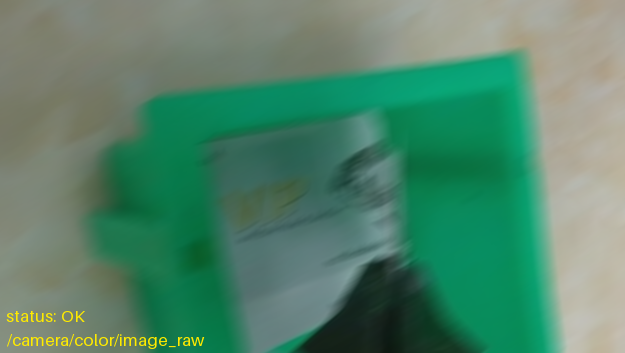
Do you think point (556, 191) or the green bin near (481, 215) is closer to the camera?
the green bin near (481, 215)
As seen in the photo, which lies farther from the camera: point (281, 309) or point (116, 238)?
point (281, 309)
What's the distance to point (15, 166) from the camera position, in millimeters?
~199 mm
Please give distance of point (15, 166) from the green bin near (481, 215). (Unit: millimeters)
~144 mm
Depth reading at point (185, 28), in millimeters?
~226 mm
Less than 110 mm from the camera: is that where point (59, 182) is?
no
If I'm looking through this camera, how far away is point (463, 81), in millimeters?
~187 mm
